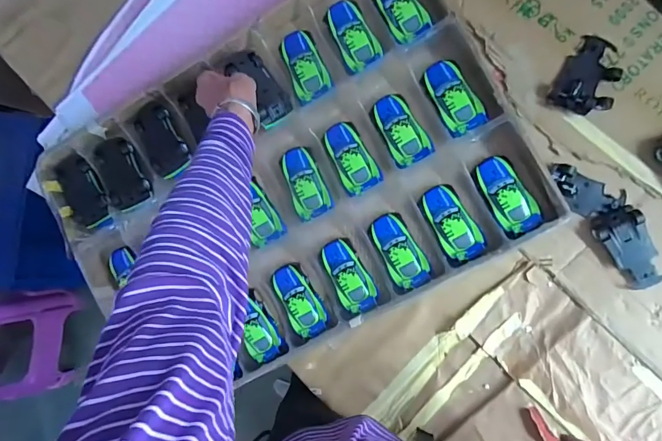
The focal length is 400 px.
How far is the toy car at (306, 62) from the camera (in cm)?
59.1
